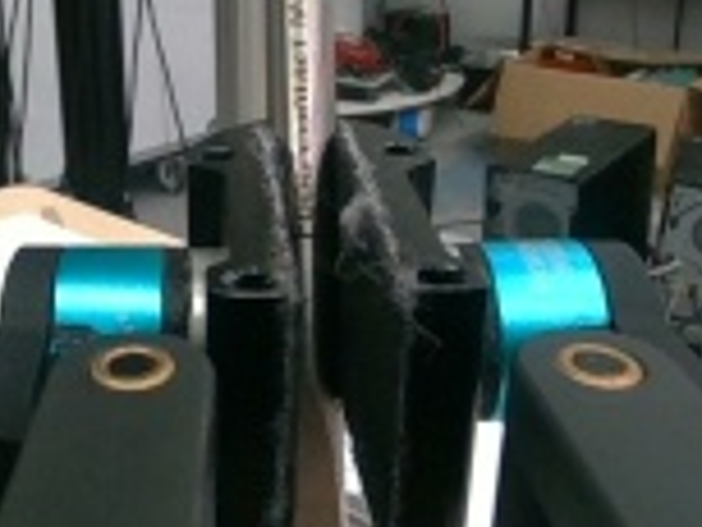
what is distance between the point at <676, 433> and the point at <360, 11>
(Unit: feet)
approximately 12 ft
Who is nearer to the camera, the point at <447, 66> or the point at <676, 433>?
the point at <676, 433>
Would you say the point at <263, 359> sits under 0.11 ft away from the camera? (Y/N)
N
